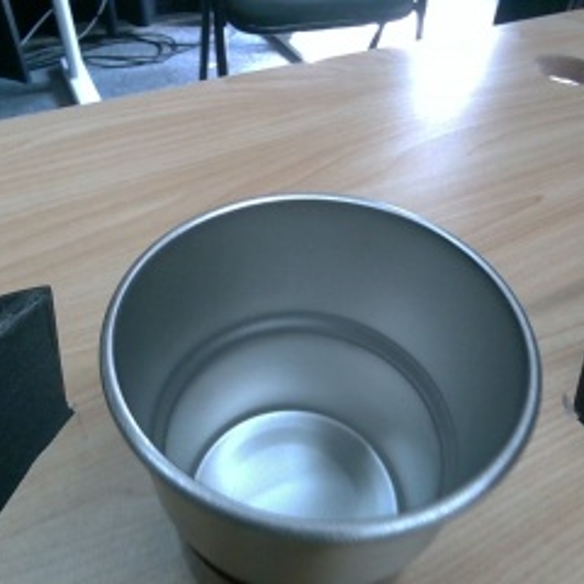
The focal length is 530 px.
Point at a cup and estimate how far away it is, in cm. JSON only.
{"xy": [315, 390], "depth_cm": 16.3}
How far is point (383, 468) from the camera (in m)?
0.159
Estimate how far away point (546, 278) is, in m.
0.226
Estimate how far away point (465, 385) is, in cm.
11.8
